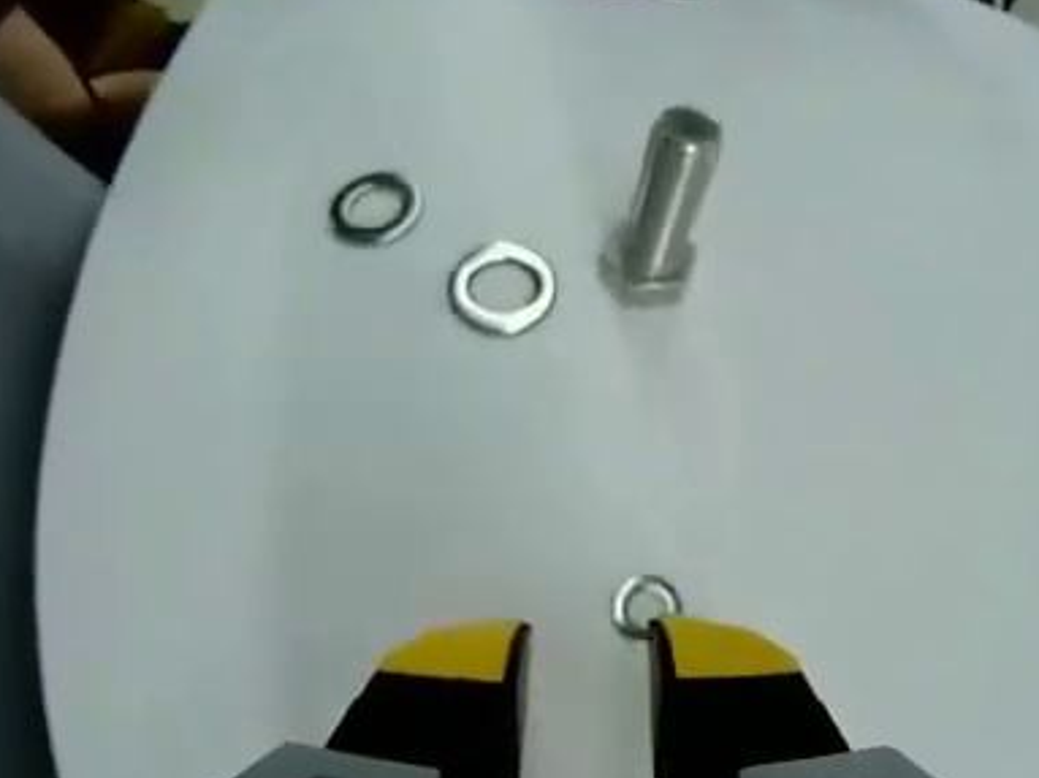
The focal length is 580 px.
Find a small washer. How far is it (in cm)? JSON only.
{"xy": [495, 256], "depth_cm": 19.6}
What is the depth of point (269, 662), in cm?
13.1
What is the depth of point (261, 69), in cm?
24.8
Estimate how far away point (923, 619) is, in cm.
14.7
